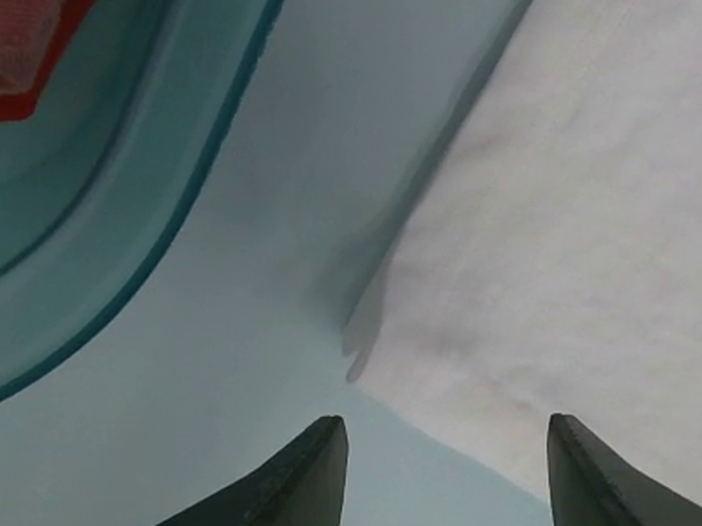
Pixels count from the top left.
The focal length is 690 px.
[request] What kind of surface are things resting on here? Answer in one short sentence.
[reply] Things are resting on a plain, smooth, pale bluish-grey surface.
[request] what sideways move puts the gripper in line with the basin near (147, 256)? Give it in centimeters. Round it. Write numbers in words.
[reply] Seven centimetres left.
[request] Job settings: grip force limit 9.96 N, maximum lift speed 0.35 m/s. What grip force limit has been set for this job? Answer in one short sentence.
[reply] The grip force limit is 9.96 N.
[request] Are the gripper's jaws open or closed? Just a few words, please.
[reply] They are open.
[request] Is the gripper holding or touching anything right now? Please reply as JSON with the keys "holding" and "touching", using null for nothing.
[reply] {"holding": null, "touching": null}
